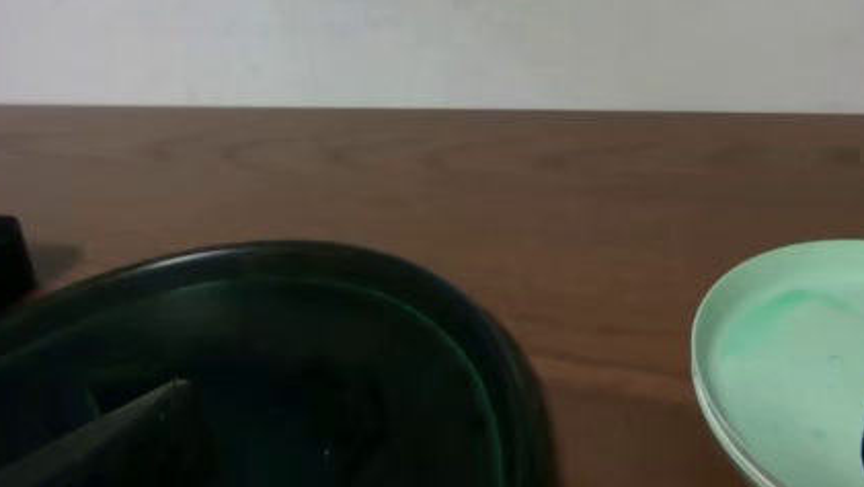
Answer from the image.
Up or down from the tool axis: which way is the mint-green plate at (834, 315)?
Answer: Down
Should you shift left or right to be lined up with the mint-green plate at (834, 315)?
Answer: Right
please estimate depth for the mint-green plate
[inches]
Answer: 13.3 in
